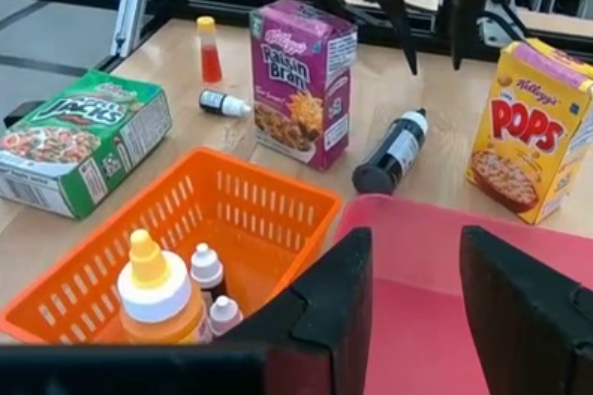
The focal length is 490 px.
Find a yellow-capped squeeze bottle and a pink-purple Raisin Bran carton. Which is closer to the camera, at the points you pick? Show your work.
Yellow-capped squeeze bottle: at (156, 288), depth ≈ 19.6 cm
Pink-purple Raisin Bran carton: at (298, 80), depth ≈ 36.4 cm
Comparison: 19.6 < 36.4
Answer: yellow-capped squeeze bottle
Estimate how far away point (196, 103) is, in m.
0.474
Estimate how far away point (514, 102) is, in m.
0.351
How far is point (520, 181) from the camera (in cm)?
37.0
